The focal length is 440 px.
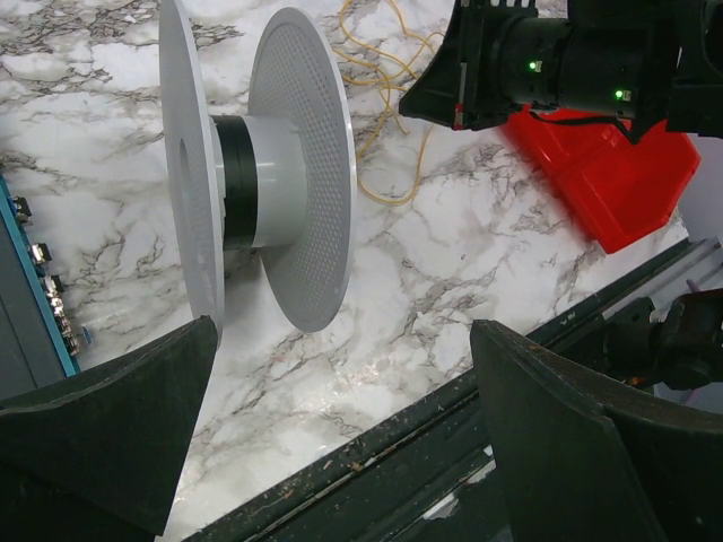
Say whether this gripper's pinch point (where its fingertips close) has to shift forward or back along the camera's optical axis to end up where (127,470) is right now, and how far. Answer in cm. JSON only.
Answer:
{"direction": "back", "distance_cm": 5.2}

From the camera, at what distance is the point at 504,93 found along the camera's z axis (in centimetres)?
32.1

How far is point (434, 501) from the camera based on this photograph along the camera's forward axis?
40.8 centimetres

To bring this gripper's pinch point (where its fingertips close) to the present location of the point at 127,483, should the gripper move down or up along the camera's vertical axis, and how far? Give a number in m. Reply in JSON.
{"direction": "down", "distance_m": 0.027}

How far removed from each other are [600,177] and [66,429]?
0.64m

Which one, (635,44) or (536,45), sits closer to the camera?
(635,44)

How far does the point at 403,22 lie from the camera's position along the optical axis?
1.605 ft

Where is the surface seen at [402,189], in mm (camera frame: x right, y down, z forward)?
(39, -89, 451)

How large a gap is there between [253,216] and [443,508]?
1.073ft

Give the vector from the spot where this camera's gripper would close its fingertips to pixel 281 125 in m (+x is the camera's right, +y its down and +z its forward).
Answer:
(-0.042, -0.106, 0.107)

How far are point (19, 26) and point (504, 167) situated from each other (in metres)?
0.47

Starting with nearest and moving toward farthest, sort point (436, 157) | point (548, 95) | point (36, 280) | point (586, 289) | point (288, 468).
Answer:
point (36, 280)
point (548, 95)
point (288, 468)
point (436, 157)
point (586, 289)

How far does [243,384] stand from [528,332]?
1.023 feet

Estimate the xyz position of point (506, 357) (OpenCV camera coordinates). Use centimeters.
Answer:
(4.0, 2.3, 12.4)

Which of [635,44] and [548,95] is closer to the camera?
[635,44]

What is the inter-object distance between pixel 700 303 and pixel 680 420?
0.46 meters

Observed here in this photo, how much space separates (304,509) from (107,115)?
0.35 m

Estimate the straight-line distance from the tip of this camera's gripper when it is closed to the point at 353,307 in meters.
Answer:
0.26

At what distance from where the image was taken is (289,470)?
1.176ft

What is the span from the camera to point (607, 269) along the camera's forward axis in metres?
0.56

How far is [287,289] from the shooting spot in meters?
0.32

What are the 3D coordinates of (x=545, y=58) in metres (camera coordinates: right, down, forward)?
(0.117, -0.142, 0.285)

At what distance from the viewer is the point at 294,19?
0.781 feet

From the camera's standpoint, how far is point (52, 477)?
0.244ft

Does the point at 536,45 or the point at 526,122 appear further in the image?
the point at 526,122

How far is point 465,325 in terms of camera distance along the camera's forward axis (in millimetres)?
457

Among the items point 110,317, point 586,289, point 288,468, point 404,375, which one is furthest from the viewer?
point 586,289
